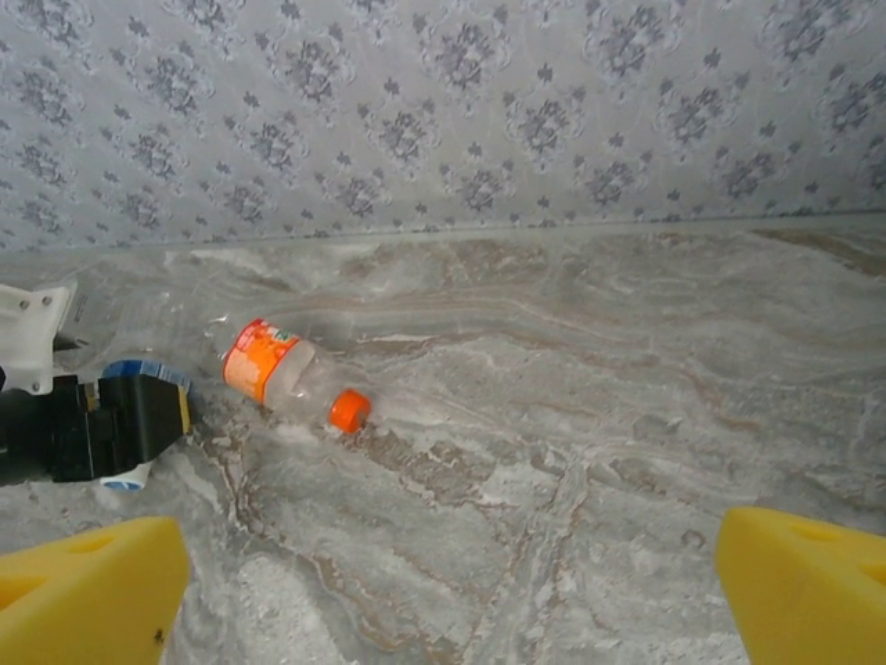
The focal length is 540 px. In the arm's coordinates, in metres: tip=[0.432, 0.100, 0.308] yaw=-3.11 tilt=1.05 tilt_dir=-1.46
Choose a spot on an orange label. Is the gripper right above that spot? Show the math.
Orange label: at (263, 345)
Where the gripper would land: (518, 657)
Gap right in the image ≈ -0.174 m
Gap up in the image ≈ 0.205 m
Image right, in the arm's axes = (cos(yaw), sin(yaw)) = (cos(-3.11), sin(-3.11)) = (-1.000, -0.032)
Image up, in the arm's axes = (-sin(yaw), cos(yaw)) = (0.032, -1.000)
Move = gap right · image right + gap up · image up = -0.174 · (-1.000, -0.032) + 0.205 · (0.032, -1.000) = (0.181, -0.199) m
Goal = tip + move = (0.432, 0.100) + (0.181, -0.199) = (0.613, -0.099) m
Length of the move = √(0.181² + (-0.199)²) = 0.269 m
Lined up (within 0.02 m)? 0.269 ≥ 0.02, so no
